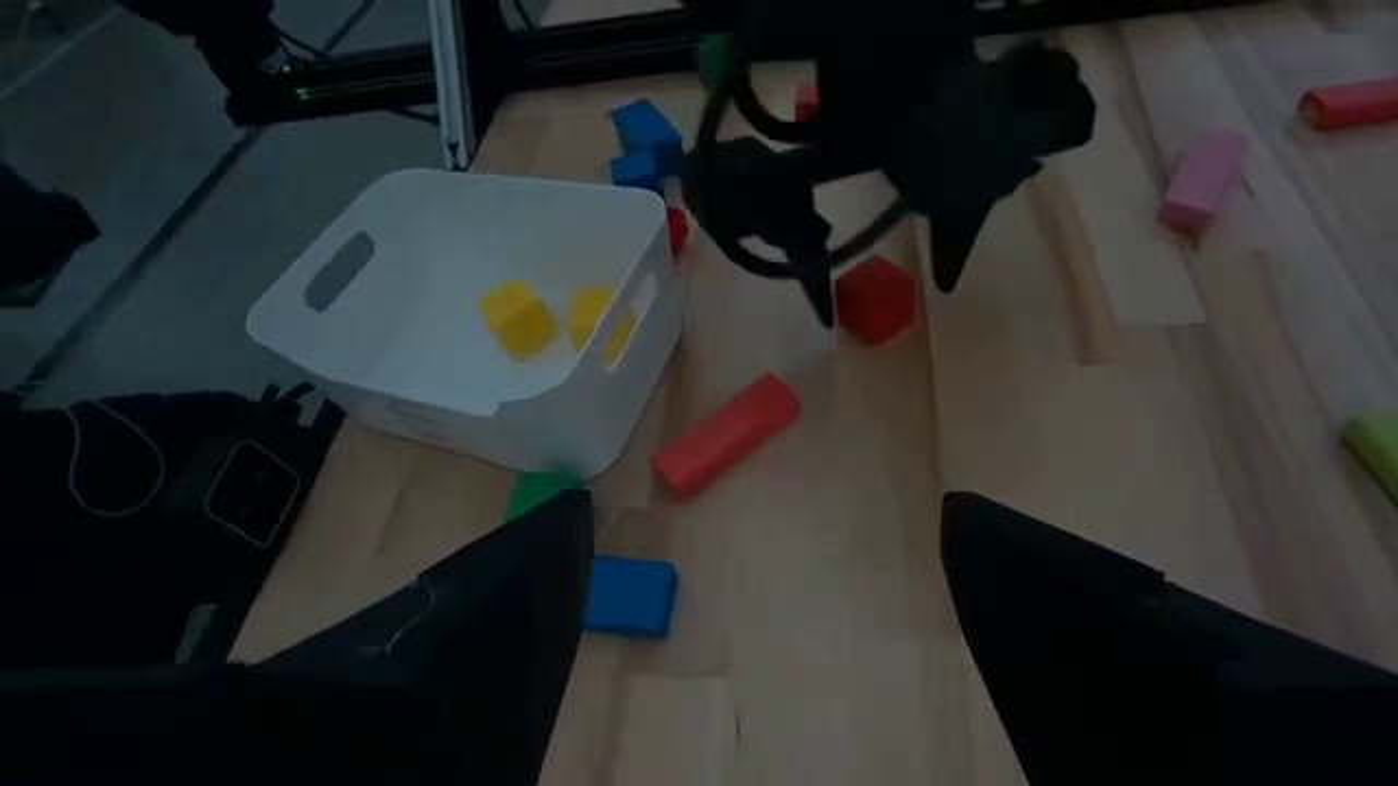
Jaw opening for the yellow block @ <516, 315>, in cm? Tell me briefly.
For the yellow block @ <516, 315>, the width is 3.2 cm.
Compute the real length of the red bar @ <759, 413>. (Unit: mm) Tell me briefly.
Along its longest axis, the red bar @ <759, 413> measures 77 mm.
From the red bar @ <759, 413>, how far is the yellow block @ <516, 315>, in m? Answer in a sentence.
The red bar @ <759, 413> and the yellow block @ <516, 315> are 0.152 m apart.
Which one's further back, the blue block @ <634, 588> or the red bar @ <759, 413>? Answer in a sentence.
Comparing how far the blue block @ <634, 588> and the red bar @ <759, 413> are from the camera, the farther is the red bar.
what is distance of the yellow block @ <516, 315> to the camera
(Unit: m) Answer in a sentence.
The distance between the lens and the yellow block @ <516, 315> is 0.401 m.
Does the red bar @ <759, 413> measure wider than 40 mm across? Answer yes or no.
No.
